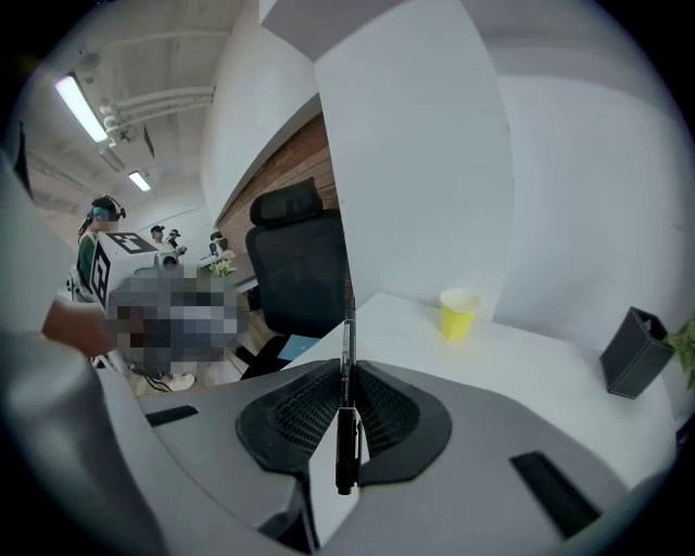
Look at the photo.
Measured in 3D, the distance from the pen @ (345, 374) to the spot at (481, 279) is 12.2 inches.
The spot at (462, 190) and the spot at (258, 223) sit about 29.7 inches from each other.
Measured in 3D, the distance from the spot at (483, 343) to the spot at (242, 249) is 112.5 inches.
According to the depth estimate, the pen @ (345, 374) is 4.2 inches from the camera.
